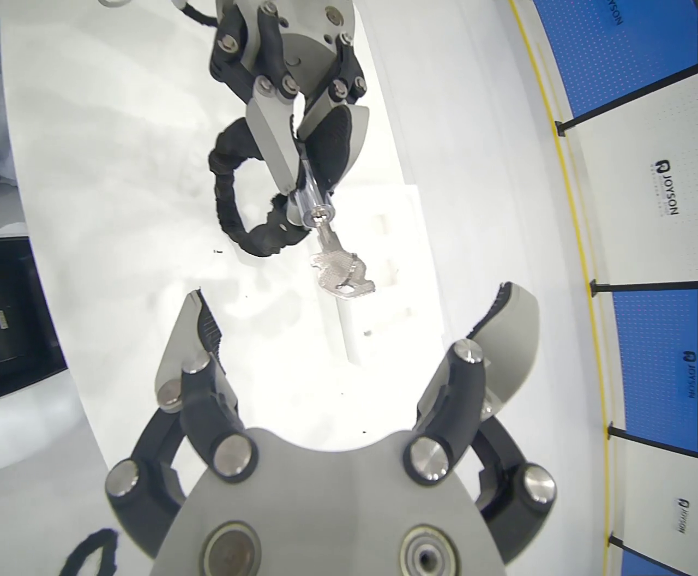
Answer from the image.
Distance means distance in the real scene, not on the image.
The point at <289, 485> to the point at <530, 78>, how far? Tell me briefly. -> Around 3071 mm, point to point.
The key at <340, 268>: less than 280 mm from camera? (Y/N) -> Y
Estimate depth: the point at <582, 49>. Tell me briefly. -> That's 1856 mm.
